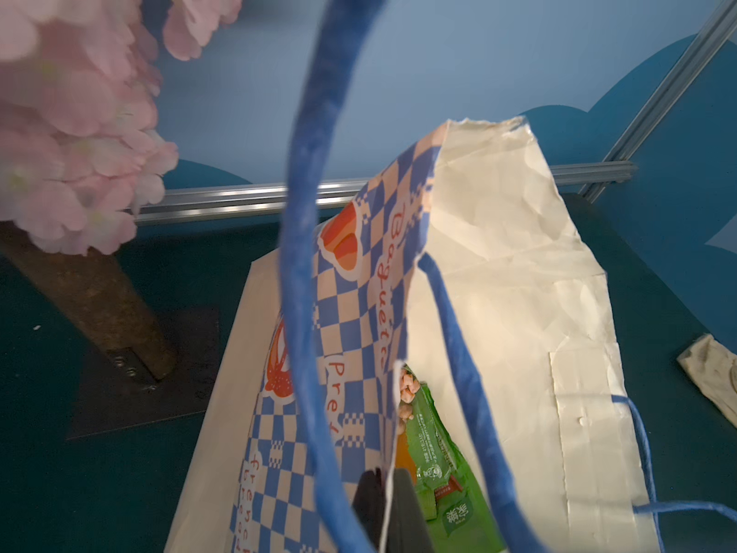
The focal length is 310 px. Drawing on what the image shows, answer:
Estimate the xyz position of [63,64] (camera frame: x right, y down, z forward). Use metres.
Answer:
(-0.114, -0.075, 0.130)

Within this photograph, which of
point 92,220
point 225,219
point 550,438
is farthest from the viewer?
point 225,219

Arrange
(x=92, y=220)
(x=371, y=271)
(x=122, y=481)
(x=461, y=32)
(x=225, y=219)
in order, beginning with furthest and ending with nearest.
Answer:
(x=225, y=219), (x=461, y=32), (x=122, y=481), (x=92, y=220), (x=371, y=271)

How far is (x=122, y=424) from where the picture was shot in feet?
1.11

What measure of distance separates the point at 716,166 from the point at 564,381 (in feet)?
2.03

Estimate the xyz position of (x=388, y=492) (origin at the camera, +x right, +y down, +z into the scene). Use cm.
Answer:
(0.5, 4.7, 6.9)

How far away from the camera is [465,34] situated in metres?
0.43

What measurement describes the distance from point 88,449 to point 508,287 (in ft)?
1.41

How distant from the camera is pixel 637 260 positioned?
62.6 centimetres

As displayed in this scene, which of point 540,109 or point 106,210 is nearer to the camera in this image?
point 106,210

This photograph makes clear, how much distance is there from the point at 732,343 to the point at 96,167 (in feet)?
3.04

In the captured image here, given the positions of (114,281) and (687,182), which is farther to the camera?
(687,182)

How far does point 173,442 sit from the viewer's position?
13.23 inches

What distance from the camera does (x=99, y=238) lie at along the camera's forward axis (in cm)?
18.0

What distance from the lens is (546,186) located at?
162 millimetres

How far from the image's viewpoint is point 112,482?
0.31 m

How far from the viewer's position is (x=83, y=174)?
0.16 metres

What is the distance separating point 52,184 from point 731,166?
0.87 meters

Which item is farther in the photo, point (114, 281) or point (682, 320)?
point (682, 320)

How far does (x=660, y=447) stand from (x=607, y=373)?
0.32 m

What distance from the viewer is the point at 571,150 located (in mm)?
645

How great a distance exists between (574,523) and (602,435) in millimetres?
69

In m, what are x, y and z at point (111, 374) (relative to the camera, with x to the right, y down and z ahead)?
(-0.287, 0.104, 0.365)
